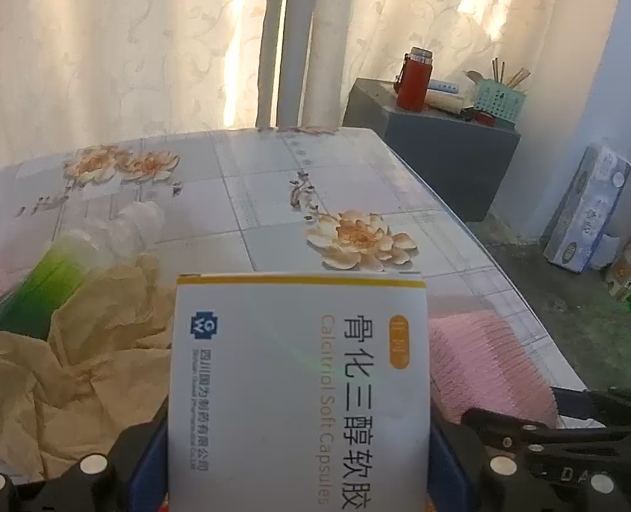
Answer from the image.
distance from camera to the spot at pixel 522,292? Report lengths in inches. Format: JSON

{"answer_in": 43.5}

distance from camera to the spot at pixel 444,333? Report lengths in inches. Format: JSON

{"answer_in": 8.0}

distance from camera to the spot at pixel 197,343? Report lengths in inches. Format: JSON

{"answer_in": 3.6}

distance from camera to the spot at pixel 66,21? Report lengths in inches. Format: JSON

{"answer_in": 26.2}

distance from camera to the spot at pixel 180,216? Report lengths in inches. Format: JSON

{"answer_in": 14.1}

